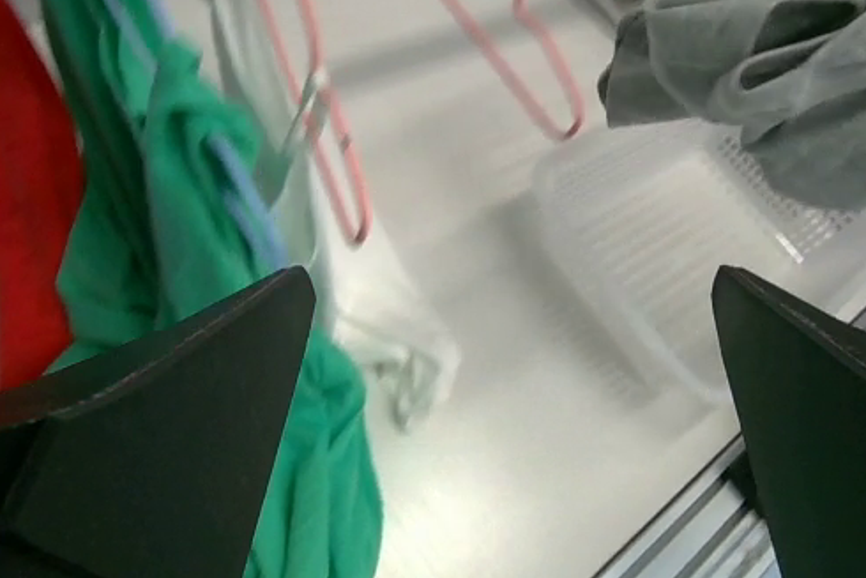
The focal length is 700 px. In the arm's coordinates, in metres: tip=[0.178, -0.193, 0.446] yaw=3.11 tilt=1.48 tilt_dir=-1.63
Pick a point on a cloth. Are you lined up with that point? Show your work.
Cloth: pixel (790, 39)
Where the gripper would land if it went straight down: (358, 537)
Gap right in the image: about 0.158 m
Gap up in the image: about 0.185 m
Image right, in the arm's axes = (cos(yaw), sin(yaw)) = (cos(3.11), sin(3.11)) = (-1.000, 0.032)
Image up, in the arm's axes = (-sin(yaw), cos(yaw)) = (-0.032, -1.000)
Move = gap right * image right + gap up * image up = 0.158 * (-1.000, 0.032) + 0.185 * (-0.032, -1.000) = (-0.164, -0.180) m
Goal = tip + move = (0.178, -0.193) + (-0.164, -0.180) = (0.014, -0.373) m
Distance to move = sqrt((-0.164)^2 + (-0.180)^2) = 0.244 m
Lined up (within 0.02 m)? 0.244 >= 0.02, so no
